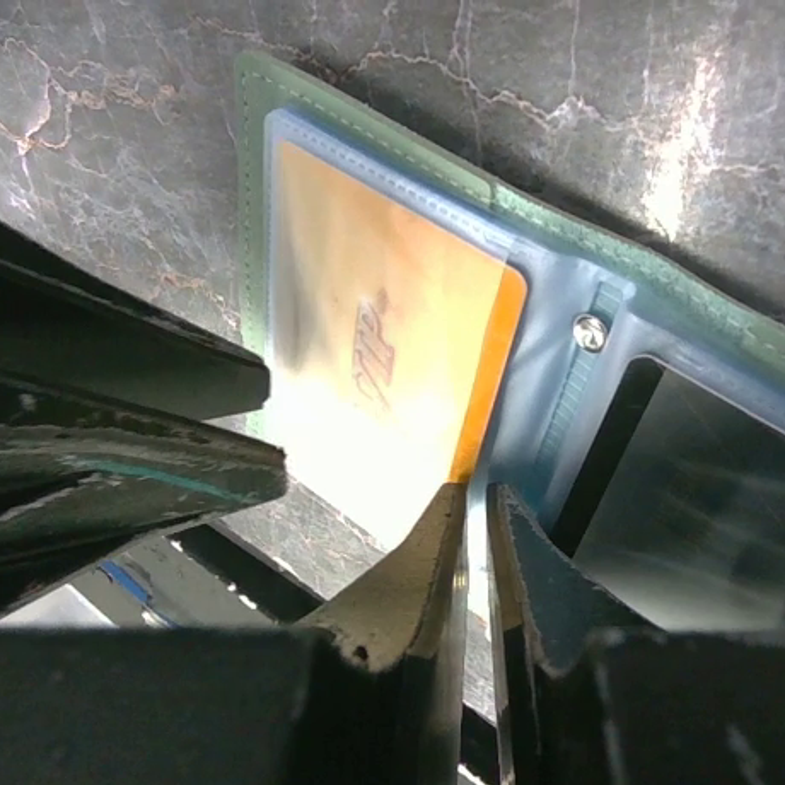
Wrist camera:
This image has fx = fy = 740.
- Is the orange credit card located at the right of the gripper, in this picture? Answer yes or no.
- no
- In the direction the fingers point, how far is the orange credit card ahead of the jaws? Answer in a sentence.
- Counting only the direction the gripper points, the orange credit card is ahead of the jaw tips by 22 mm.
